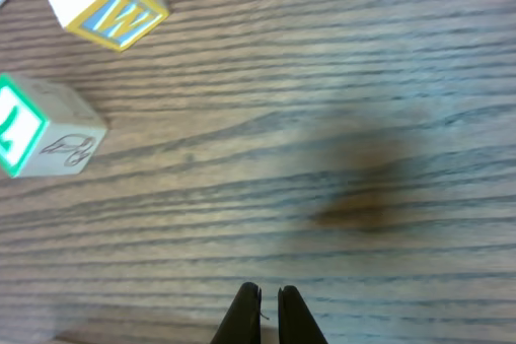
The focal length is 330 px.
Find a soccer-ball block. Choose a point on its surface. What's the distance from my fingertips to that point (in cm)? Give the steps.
Where the fingertips would meet: pixel (279, 302), depth ≈ 9.5 cm
Soccer-ball block: pixel (41, 130), depth ≈ 12.3 cm
Forward = object depth - fingertip depth = 12.3 - 9.5 = 2.8 cm
Right of the fingertips ≈ -9.0 cm
Down from the fingertips ≈ -5.4 cm
Total distance = √(forward² + right² + down²) = √(2.8² + (-9.0)² + (-5.4)²) = 10.9 cm
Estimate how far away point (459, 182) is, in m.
0.114
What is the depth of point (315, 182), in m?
0.128
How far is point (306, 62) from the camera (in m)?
0.125
